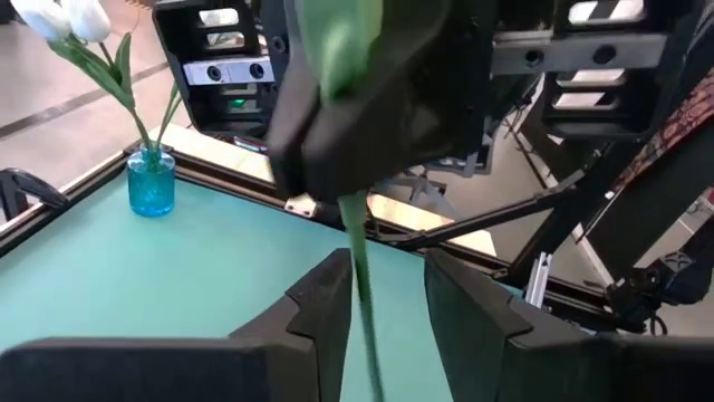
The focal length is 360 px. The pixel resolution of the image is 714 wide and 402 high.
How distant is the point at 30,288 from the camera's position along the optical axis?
41.2 centimetres

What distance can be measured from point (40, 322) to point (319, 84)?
1.605ft

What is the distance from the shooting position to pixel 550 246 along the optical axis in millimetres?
604

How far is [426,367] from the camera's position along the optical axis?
1.592 feet

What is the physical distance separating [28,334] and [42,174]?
70.63 inches

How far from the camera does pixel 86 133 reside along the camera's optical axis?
205.2 centimetres

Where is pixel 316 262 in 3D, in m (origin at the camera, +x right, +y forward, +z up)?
(-0.069, 0.577, -0.094)

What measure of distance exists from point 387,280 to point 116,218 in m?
0.421

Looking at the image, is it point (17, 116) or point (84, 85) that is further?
point (84, 85)

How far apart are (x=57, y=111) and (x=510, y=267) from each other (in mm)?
2642

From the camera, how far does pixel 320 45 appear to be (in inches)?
2.85

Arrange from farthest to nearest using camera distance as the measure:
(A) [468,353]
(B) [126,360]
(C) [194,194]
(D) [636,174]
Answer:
1. (D) [636,174]
2. (C) [194,194]
3. (A) [468,353]
4. (B) [126,360]

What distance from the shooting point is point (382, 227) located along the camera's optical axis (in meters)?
0.682

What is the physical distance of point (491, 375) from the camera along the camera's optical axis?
66 millimetres

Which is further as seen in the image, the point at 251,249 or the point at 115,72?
the point at 251,249

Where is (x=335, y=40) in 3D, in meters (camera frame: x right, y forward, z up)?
(-0.005, 0.072, 0.032)

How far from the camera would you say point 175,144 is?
70.5cm

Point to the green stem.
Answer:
(363, 280)
